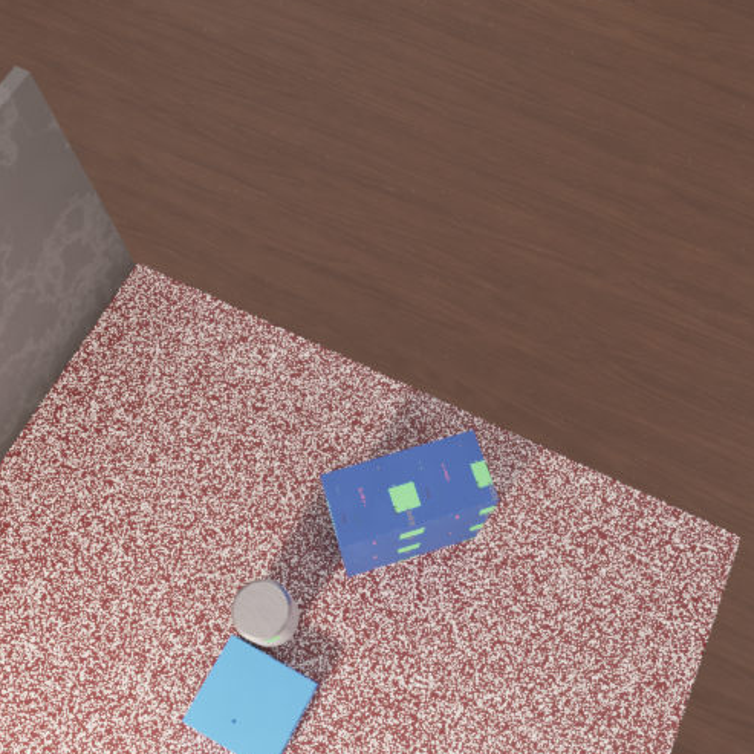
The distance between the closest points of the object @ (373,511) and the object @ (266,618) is 7.8 cm.
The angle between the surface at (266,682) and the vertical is 90°.
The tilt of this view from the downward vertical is 22°.
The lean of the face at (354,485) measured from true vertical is 90°.
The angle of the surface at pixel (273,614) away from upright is 90°.
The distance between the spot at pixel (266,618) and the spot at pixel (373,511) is 20.6 cm.
